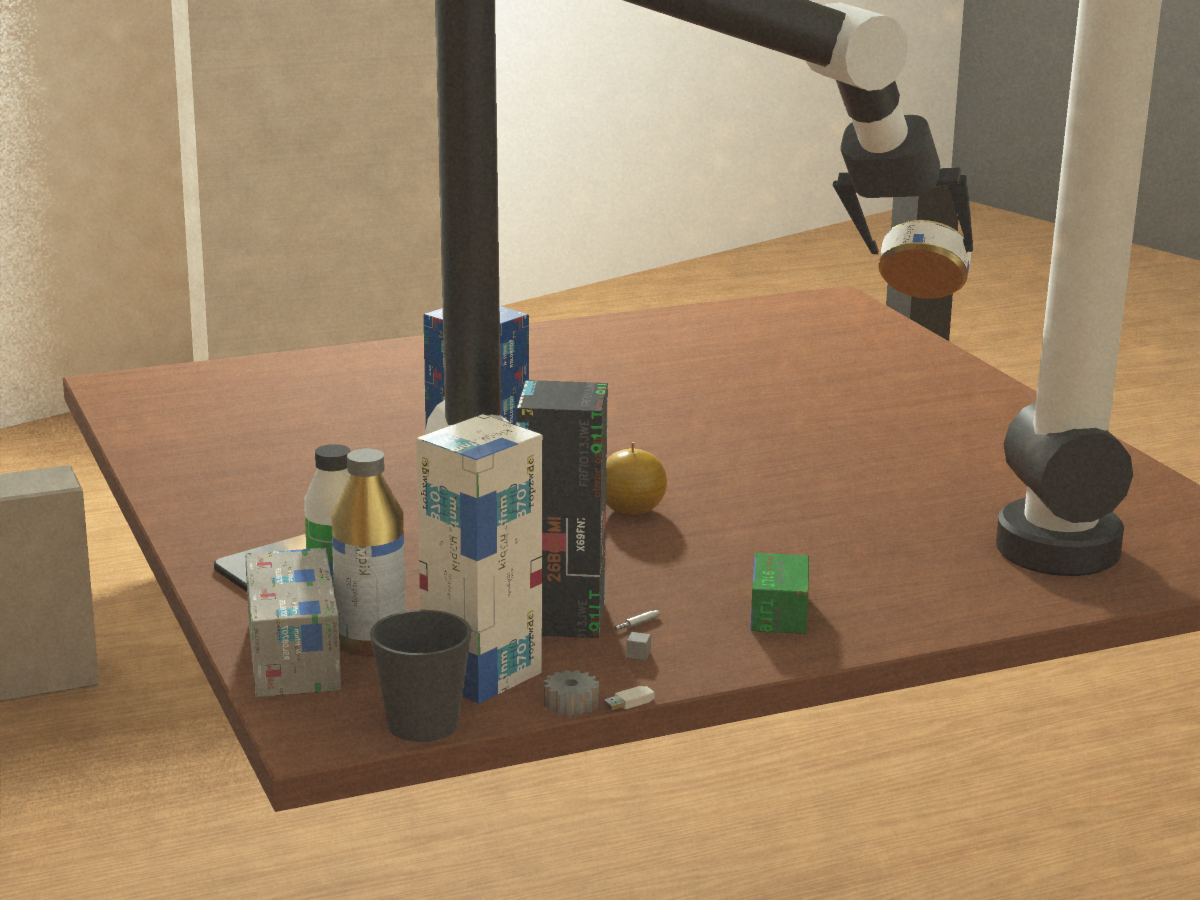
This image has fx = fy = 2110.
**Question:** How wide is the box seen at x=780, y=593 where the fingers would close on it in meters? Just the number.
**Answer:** 0.05

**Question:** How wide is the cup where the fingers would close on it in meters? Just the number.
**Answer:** 0.07

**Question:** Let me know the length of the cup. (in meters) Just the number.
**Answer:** 0.10

